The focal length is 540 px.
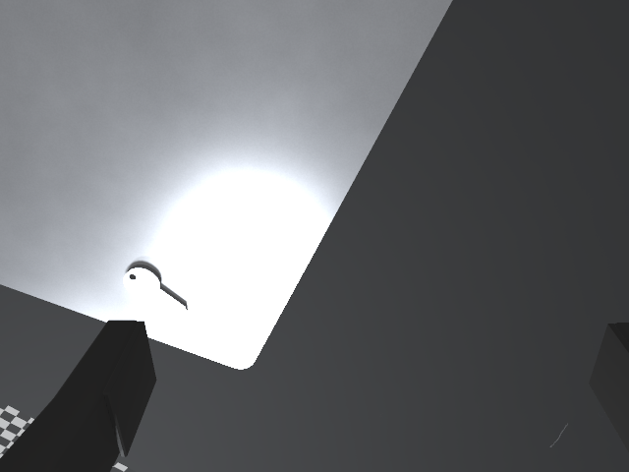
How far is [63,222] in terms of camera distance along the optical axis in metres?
0.296

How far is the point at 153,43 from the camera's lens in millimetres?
250

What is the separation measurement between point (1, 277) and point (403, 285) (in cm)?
23.6

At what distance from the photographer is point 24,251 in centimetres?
30.6

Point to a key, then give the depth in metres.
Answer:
[150,287], 0.312 metres

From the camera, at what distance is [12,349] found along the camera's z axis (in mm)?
343

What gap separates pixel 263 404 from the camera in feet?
1.188

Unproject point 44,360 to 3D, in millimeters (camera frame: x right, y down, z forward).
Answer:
(-175, 81, 347)

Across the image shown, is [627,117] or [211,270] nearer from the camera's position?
[627,117]

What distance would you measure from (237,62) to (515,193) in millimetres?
158

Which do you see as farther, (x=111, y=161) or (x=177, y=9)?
(x=111, y=161)

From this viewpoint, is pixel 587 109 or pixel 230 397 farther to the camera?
pixel 230 397

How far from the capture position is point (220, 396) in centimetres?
35.9

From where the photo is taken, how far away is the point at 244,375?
1.147 ft

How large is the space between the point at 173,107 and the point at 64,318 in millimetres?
156

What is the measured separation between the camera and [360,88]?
0.257 meters

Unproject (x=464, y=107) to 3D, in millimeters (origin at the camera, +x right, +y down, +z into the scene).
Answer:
(73, -63, 262)

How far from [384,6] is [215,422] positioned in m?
0.285
